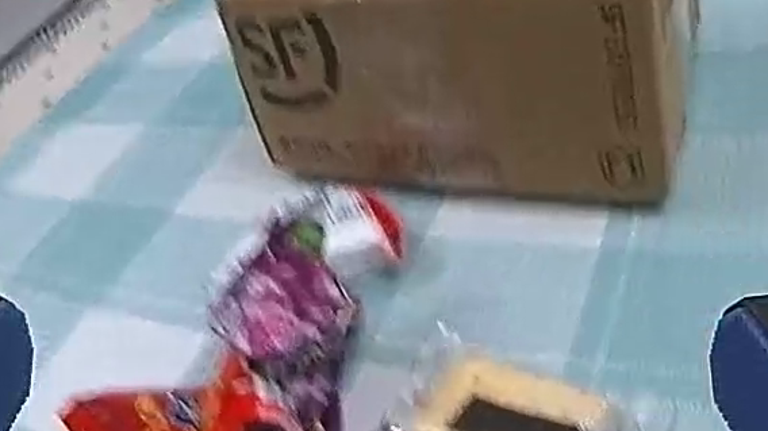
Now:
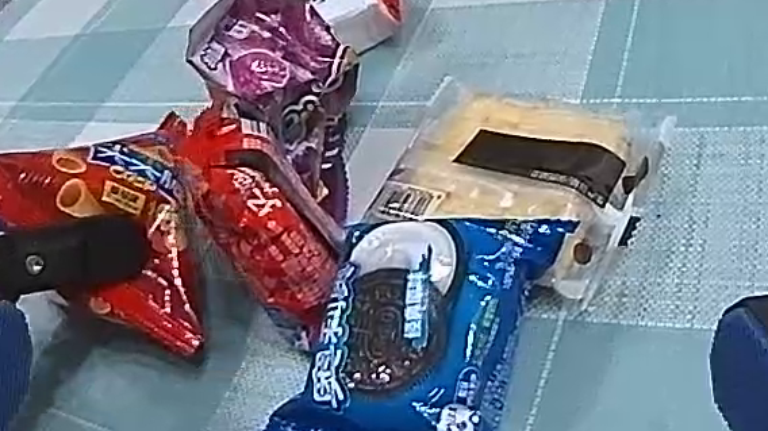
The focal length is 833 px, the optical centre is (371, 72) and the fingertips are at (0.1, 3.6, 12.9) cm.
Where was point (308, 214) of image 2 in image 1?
out of view
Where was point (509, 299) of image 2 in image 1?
out of view
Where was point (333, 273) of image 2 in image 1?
out of view
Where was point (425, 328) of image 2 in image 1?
out of view
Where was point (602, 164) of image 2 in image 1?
out of view
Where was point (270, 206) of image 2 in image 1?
out of view
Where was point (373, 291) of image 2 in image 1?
out of view
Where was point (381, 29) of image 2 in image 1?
[382, 261]
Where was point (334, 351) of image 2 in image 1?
out of view
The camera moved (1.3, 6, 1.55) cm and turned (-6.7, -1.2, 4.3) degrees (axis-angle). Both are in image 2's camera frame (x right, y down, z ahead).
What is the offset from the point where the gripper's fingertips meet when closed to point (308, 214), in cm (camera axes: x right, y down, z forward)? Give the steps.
Same point in image 1: out of view, so can't triangulate
Depth ≈ 24.5 cm
Right of the camera = (x − centre x) × depth / focal length = (308 − 371) × 24.5 / 833 = -1.9 cm
Down from the camera = (y − centre y) × depth / focal length = (214 − 72) × 24.5 / 833 = 4.2 cm
From the fingertips = (right, down, depth) − fingertips = (-1.9, 4.2, 24.5) − (0.1, 3.6, 12.9) = (-2.0, 0.6, 11.6) cm
Between the fingers? no
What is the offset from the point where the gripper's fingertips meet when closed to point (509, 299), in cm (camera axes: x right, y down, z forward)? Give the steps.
Same point in image 1: out of view, so can't triangulate
Depth ≈ 21.1 cm
Right of the camera ≈ 3.6 cm
Down from the camera ≈ 6.0 cm
From the fingertips = (right, down, depth) − fingertips = (3.6, 6.0, 21.1) − (0.1, 3.6, 12.9) = (3.5, 2.4, 8.2) cm
Between the fingers? no
